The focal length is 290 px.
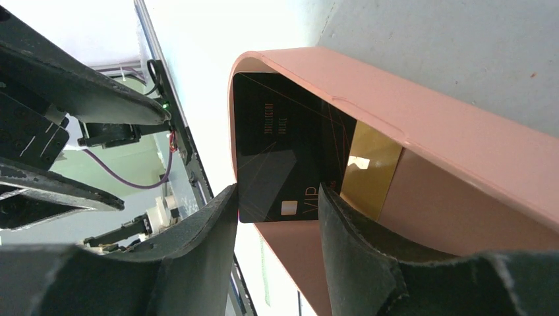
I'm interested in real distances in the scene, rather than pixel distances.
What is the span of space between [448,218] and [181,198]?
0.733 meters

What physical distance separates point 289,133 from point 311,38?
0.178 feet

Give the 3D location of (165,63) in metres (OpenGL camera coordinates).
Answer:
(-0.209, 0.169, -0.505)

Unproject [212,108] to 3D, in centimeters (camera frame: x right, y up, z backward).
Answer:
(-8.1, 5.7, -33.1)

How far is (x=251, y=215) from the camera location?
0.158 metres

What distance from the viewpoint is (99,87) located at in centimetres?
12.8

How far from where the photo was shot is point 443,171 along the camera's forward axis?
0.330ft

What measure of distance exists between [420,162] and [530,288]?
0.083 meters

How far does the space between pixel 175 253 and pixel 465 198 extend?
9.2cm

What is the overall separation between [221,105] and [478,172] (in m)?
0.271

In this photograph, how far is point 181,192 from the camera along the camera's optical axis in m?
0.725

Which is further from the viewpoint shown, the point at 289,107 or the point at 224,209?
the point at 289,107

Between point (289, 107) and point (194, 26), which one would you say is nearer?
point (289, 107)

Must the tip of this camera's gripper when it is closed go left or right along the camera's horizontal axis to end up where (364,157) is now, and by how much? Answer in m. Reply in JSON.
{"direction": "right", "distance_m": 0.039}

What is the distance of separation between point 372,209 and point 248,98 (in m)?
0.077

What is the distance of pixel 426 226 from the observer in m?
0.112

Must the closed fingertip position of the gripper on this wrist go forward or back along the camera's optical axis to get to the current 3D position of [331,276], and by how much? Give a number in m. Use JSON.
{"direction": "back", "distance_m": 0.038}

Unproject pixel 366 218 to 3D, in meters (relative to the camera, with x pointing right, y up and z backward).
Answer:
(0.029, -0.021, -0.098)

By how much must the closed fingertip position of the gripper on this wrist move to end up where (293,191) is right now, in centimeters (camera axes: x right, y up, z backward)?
(0.7, -0.1, -0.2)

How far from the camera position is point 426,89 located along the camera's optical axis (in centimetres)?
9.9

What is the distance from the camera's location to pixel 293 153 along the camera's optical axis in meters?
0.140

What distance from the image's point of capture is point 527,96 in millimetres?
77

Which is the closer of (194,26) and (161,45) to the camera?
(194,26)

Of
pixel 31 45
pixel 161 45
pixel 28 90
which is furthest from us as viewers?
pixel 161 45

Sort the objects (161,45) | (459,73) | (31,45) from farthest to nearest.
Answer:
(161,45)
(31,45)
(459,73)

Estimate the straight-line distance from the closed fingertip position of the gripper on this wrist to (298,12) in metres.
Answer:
0.096

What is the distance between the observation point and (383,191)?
12.6cm
